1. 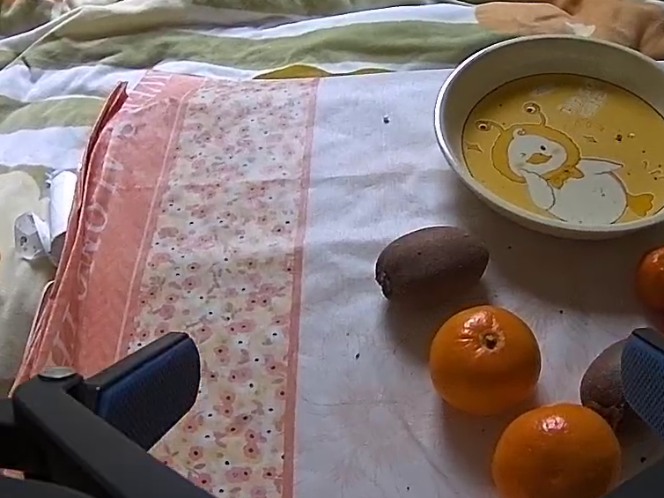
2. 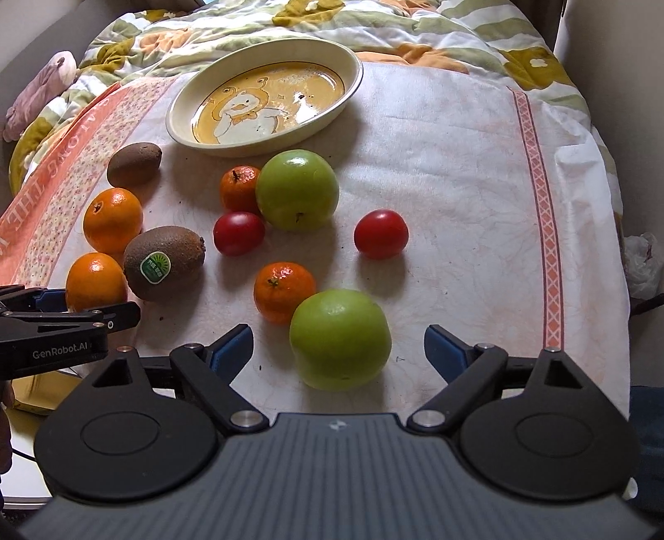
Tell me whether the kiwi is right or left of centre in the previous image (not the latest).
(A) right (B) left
A
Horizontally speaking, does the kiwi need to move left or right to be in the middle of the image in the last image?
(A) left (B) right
B
